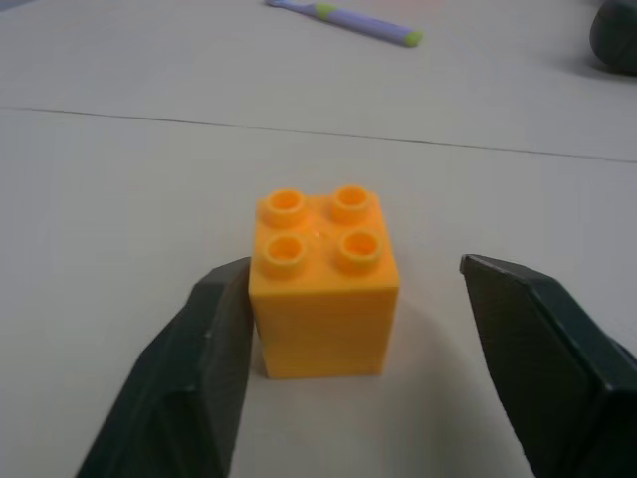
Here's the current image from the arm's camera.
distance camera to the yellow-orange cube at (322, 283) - 8.1 centimeters
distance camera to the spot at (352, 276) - 8.3 centimeters
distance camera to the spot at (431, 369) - 10.5 centimeters
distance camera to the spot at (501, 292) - 8.1 centimeters
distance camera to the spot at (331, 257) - 8.7 centimeters
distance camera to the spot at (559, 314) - 6.4 centimeters
